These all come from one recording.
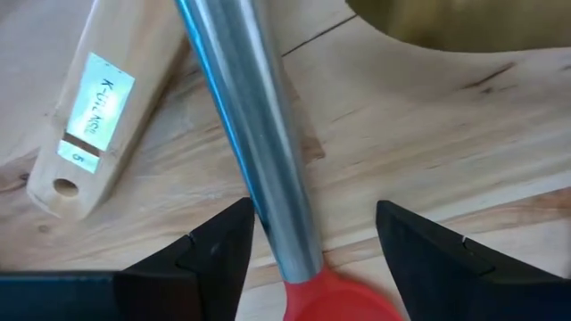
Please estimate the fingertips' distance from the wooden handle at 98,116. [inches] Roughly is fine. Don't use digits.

three inches

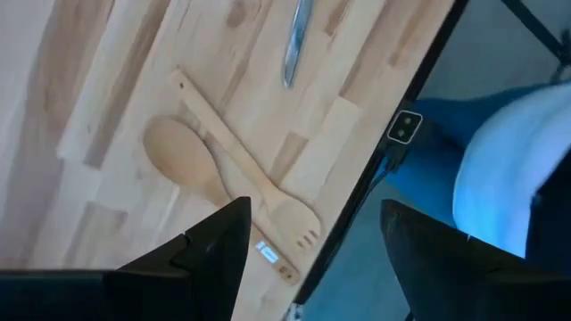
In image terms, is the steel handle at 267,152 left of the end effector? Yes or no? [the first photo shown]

yes

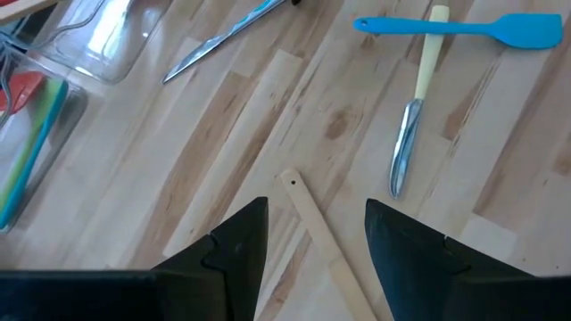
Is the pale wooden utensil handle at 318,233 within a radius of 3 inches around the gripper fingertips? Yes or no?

no

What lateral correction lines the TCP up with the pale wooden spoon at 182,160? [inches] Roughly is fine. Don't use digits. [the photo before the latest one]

left by five inches

